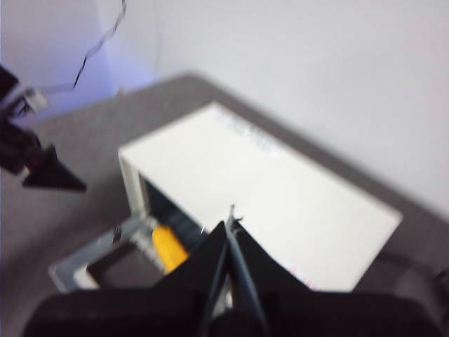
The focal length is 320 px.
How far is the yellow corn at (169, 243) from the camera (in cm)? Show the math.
Real size ≈ 3.7 cm
Endpoints: (157, 253), (177, 238)
Apparent size = √((177 - 157)² + (253 - 238)²) = 25 px
Distance from the camera = focal length × real size / apparent size = 320 × 3.7 / 25 = 47.4 cm
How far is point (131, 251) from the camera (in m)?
0.574
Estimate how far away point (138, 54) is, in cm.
119.3
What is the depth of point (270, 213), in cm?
40.9
